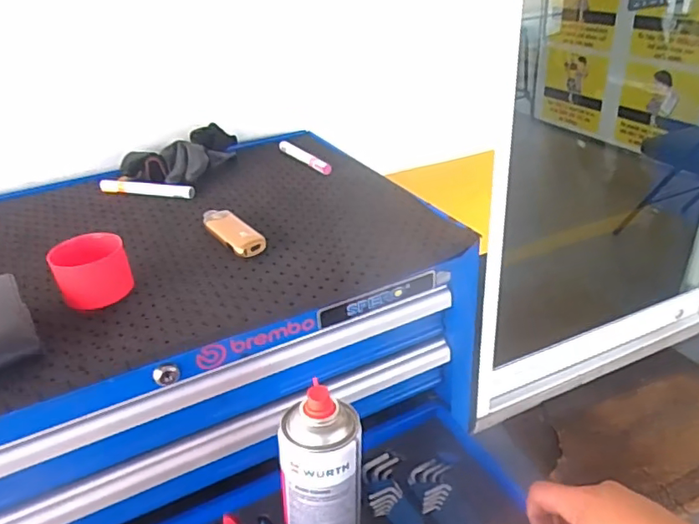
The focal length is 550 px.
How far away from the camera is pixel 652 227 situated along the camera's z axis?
2199 mm

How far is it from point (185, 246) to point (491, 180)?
2.544 ft

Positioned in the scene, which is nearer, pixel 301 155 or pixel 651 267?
pixel 301 155

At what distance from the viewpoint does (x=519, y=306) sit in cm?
214.4

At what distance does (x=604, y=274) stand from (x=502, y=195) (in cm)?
132.7

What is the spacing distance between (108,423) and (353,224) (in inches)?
12.76

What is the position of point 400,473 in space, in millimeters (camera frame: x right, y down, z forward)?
(59, 244, 629)

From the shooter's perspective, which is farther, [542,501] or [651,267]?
[651,267]

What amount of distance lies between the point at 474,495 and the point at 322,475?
10.32 inches

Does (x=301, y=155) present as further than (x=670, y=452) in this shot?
No

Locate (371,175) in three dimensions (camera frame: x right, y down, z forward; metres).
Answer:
(0.029, -0.115, 0.729)

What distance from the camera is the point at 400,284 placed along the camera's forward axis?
551mm

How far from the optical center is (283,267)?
0.558 metres

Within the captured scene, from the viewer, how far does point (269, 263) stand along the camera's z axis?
56.6cm

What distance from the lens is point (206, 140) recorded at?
818 mm

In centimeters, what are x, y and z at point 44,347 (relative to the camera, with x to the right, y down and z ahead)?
(-25.3, 7.1, 45.7)

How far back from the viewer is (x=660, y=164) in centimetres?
213.3

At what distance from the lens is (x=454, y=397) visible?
68.5 centimetres

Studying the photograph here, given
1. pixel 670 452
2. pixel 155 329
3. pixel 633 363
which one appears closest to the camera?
pixel 155 329

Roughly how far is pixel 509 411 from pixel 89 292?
4.194 feet

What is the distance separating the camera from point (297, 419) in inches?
16.64

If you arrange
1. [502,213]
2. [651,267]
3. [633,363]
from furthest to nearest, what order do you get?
[651,267], [633,363], [502,213]

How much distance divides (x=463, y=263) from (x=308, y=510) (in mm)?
289
